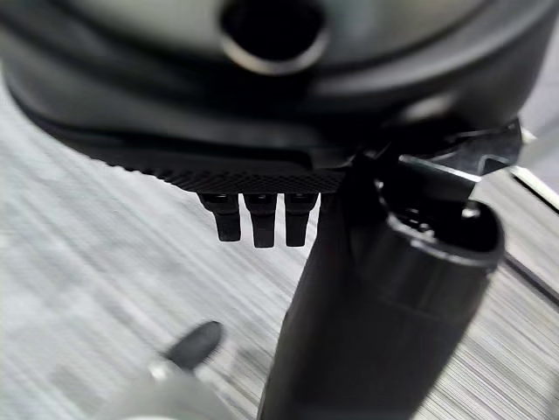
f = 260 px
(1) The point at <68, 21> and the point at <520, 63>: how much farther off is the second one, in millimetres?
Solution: 38 mm
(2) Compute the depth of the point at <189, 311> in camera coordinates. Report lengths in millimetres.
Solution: 586 mm
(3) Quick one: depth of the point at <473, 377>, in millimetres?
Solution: 647 mm
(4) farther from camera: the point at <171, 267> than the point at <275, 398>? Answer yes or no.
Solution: yes
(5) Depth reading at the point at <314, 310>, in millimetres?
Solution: 60 mm
